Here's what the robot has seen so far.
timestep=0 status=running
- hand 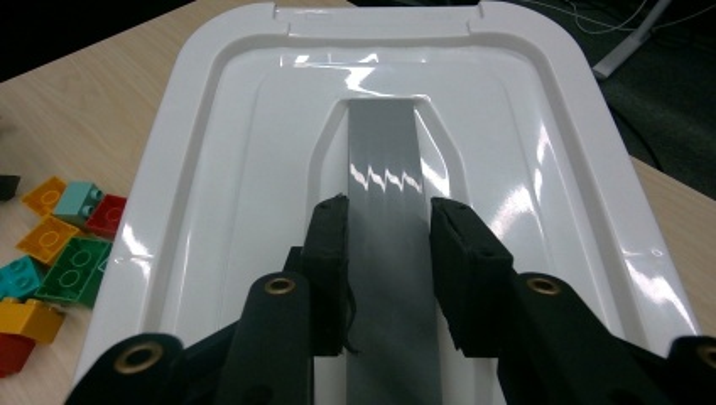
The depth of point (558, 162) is 6.3 inches.
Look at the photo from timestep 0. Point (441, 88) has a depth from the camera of 7.2 inches.
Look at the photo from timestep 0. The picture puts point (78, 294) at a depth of 10.5 inches.
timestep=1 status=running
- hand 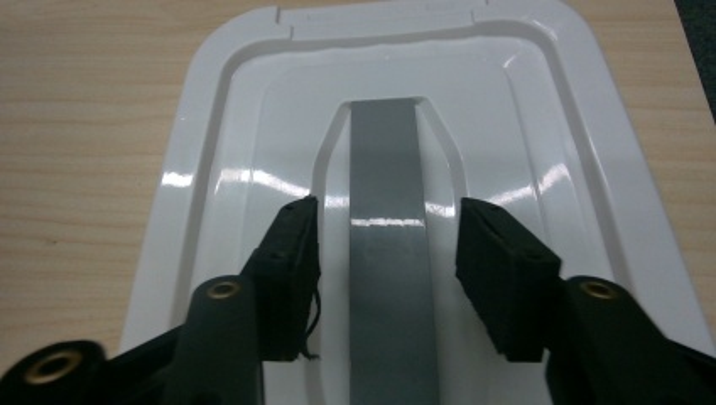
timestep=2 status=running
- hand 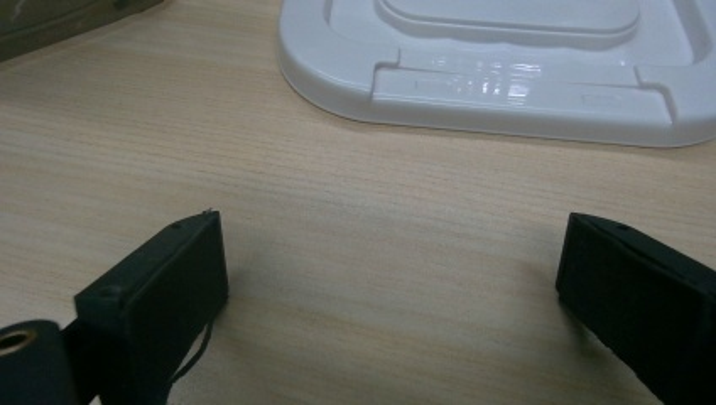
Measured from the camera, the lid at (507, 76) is 4.8 inches away.
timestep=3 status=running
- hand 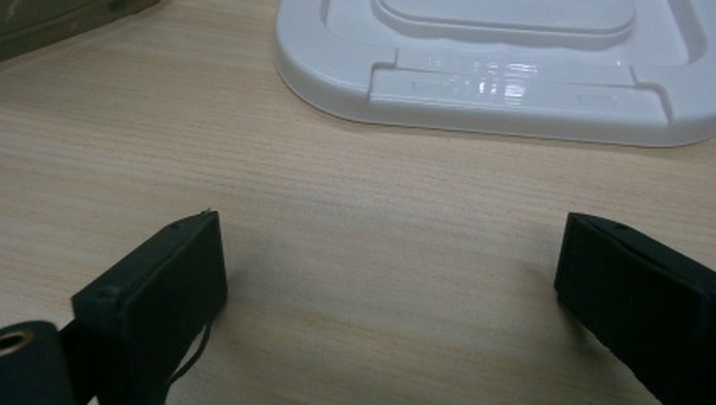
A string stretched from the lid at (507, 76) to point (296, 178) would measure 3.0 inches.
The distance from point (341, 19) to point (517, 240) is 3.9 inches.
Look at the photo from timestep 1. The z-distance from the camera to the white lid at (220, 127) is 5.9 inches.
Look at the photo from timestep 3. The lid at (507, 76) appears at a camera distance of 4.8 inches.
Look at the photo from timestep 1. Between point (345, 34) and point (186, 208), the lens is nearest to point (186, 208).
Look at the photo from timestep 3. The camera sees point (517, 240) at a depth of 4.1 inches.
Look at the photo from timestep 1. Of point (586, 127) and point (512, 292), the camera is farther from point (586, 127).
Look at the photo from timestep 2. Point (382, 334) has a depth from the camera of 3.6 inches.
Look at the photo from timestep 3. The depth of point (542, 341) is 3.6 inches.
